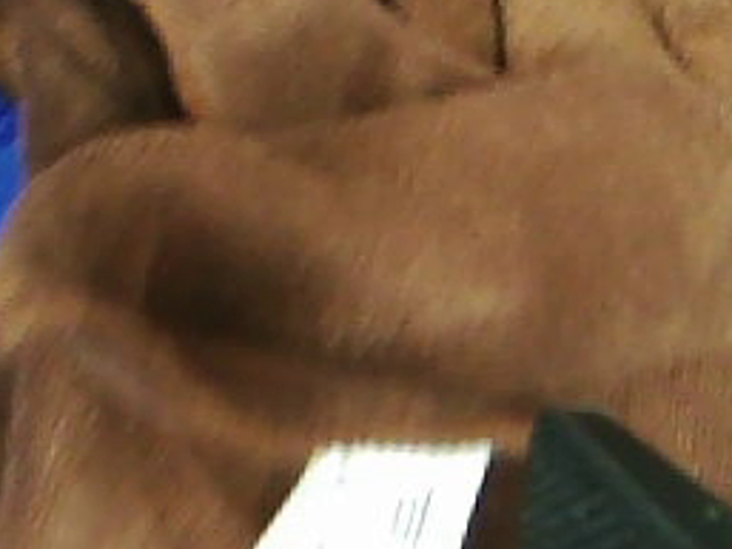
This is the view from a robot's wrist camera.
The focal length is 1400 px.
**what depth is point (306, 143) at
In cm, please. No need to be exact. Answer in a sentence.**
Point (306, 143) sits 21 cm from the camera.

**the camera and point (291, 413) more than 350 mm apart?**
no

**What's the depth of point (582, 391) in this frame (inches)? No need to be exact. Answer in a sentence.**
Point (582, 391) is at a depth of 9 in.

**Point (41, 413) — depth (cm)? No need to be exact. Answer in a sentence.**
The depth of point (41, 413) is 19 cm.

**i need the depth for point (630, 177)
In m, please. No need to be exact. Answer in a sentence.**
Looking through the camera, point (630, 177) is about 0.22 m away.

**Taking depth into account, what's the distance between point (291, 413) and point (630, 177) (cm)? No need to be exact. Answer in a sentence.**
Taking depth into account, point (291, 413) and point (630, 177) are 7 cm apart.

